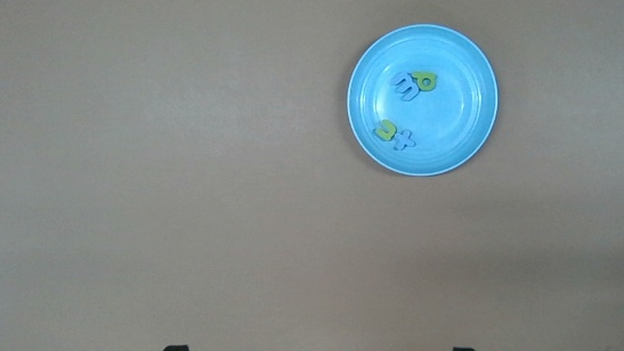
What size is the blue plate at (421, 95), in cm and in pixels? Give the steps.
True size: about 19.9 cm
Edge pixels: (422, 24), (422, 174)
Apparent size = 174 - 24 = 150 px
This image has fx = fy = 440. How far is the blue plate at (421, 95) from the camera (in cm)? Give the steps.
Distance from the camera = focal length * true size / apparent size = 440 * 19.9 / 150 = 58.4 cm
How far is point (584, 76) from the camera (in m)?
0.598
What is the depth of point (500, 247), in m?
0.634
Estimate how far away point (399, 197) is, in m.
0.633
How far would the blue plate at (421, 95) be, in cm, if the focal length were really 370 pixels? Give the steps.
Distance from the camera = focal length * true size / apparent size = 370 * 19.9 / 150 = 49.1 cm
